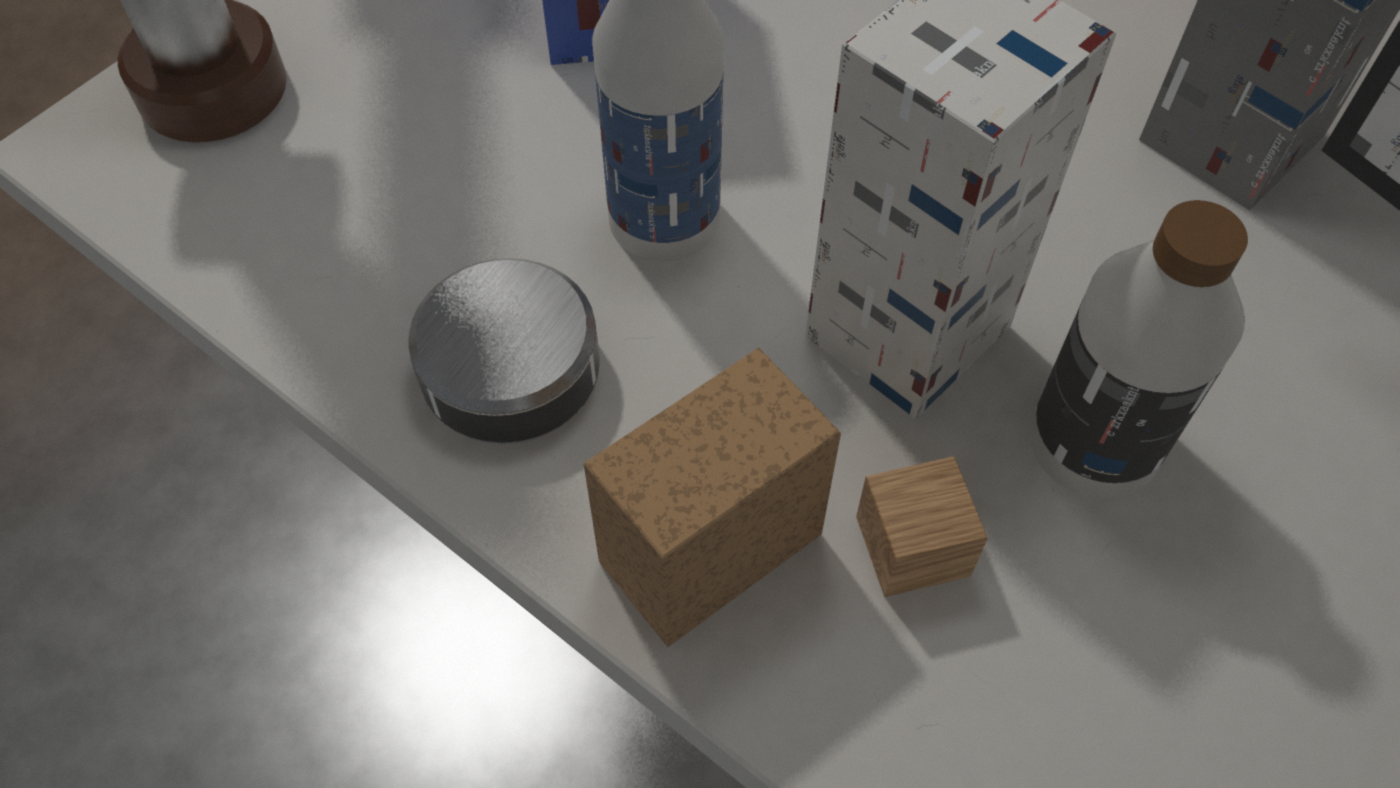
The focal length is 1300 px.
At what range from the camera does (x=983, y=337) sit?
1.972 ft

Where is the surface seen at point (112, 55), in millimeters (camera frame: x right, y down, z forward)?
(-866, -499, 1910)

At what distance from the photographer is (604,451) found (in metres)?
0.488

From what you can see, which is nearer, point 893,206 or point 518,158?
point 893,206

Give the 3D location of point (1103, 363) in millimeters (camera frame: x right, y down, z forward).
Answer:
(158, -12, 507)

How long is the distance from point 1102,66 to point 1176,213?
0.202ft

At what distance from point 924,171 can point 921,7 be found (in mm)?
60

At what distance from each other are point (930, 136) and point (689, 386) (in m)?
0.193

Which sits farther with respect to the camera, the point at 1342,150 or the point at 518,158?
the point at 518,158

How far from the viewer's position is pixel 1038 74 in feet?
1.500

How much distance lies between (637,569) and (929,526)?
121 mm

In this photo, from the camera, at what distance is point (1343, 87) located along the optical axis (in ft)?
2.103

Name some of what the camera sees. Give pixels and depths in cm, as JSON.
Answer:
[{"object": "cube", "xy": [920, 526], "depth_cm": 52.9}, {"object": "bottle", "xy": [1142, 354], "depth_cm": 49.0}]

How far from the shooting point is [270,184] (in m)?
0.675

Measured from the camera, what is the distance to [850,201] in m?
0.525

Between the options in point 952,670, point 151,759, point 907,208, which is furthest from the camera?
point 151,759

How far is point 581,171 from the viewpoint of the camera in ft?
2.232

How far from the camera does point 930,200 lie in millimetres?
487
